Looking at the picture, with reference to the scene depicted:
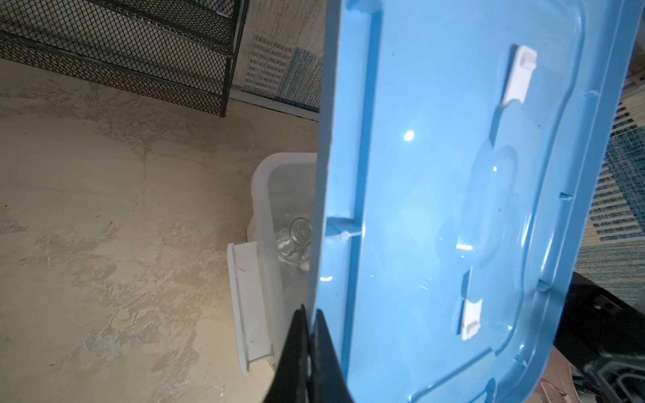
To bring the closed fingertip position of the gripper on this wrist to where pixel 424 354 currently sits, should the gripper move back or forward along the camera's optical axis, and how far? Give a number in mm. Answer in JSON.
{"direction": "forward", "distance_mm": 44}

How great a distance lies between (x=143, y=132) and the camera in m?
0.334

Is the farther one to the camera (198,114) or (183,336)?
(198,114)

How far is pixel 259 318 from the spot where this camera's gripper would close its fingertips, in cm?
10.7

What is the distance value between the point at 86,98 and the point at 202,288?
299mm

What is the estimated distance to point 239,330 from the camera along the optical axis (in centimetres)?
17.2

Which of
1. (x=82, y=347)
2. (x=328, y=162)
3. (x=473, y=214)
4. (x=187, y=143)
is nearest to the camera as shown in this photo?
(x=328, y=162)

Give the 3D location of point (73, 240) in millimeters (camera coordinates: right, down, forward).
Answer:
(-275, 51, 261)

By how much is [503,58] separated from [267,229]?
17.7 cm

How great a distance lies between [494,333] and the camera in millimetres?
176

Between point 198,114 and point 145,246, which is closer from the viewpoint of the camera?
point 145,246

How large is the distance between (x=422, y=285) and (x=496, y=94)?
102 millimetres

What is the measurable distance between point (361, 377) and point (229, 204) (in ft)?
0.953

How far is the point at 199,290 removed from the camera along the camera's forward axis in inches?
11.82

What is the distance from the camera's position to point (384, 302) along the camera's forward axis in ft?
0.375

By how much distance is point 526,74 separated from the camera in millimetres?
123

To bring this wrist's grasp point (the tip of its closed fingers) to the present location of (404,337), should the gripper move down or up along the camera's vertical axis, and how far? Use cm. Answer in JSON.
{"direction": "down", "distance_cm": 2.4}

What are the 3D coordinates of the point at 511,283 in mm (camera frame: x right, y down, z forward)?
(155, 64, 172)

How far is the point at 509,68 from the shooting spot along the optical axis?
0.118m

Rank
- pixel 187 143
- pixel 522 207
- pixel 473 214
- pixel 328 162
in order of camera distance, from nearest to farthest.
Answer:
1. pixel 328 162
2. pixel 473 214
3. pixel 522 207
4. pixel 187 143

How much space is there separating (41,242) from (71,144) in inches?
4.70

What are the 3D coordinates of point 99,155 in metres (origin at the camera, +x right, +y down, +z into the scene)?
(-0.280, -0.049, 0.301)

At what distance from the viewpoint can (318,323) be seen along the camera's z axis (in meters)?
0.081

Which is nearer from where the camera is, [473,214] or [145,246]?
[473,214]

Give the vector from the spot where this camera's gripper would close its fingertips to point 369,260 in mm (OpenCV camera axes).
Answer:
(28, -23, 9)

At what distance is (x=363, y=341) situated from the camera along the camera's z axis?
0.116 metres

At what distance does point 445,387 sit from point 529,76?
190 millimetres
